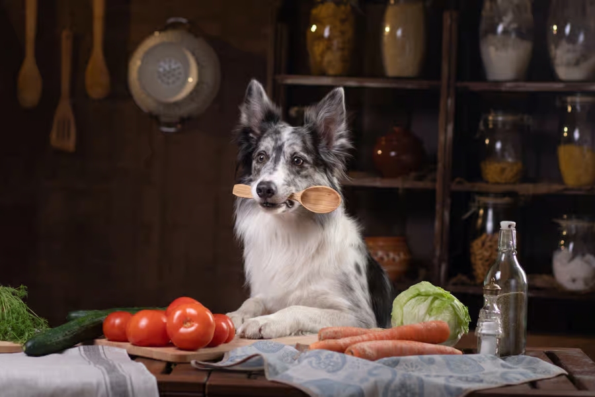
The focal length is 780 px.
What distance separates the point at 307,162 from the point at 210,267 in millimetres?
1968

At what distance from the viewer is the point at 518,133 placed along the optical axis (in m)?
3.70

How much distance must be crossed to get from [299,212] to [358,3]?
184 centimetres

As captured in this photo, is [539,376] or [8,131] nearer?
[539,376]

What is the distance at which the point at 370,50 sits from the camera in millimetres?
4082

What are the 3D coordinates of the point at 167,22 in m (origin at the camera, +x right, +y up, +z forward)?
(-0.70, 0.94, 4.20)

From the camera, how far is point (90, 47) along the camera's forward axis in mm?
4254

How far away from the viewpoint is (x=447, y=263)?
3.63 metres

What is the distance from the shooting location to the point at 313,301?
7.92 ft

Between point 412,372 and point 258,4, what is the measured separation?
2.94 meters

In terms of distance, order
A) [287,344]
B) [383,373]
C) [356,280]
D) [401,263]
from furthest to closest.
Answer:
[401,263], [356,280], [287,344], [383,373]

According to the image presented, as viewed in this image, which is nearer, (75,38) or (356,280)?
(356,280)

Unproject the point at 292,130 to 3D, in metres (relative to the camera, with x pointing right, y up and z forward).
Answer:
(-0.02, 0.22, 2.52)

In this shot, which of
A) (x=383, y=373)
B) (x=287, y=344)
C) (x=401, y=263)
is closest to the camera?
(x=383, y=373)

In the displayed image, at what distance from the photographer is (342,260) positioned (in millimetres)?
2514

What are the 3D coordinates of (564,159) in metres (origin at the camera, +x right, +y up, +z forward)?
(1.23, 0.18, 3.62)

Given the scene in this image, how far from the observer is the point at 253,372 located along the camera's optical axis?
1.72 m

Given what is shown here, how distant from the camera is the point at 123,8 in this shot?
4.24 metres

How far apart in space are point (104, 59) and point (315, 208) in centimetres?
233

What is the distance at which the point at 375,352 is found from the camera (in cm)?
180

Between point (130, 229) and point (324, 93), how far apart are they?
51.5 inches

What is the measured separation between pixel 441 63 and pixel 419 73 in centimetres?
27

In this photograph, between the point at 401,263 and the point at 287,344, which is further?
the point at 401,263
